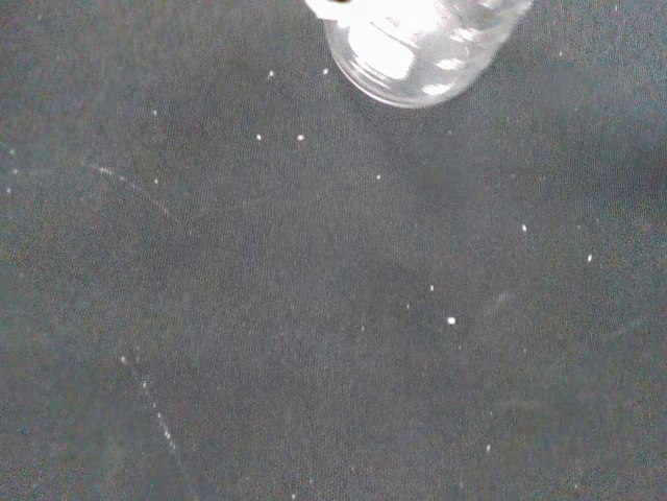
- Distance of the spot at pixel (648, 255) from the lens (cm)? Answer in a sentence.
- In this image, the depth of the spot at pixel (648, 255) is roughly 18.1 cm.
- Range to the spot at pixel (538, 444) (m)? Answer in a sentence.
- The depth of the spot at pixel (538, 444) is 0.159 m.
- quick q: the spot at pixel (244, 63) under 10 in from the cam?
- yep
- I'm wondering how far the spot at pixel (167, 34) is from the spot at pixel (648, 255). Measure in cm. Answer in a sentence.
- The vector from the spot at pixel (648, 255) to the spot at pixel (167, 34) has a length of 15.0 cm.
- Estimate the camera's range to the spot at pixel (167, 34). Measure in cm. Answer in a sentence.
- Seen from the camera, the spot at pixel (167, 34) lies at a depth of 18.3 cm.
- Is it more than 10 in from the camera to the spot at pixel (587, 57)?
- nope
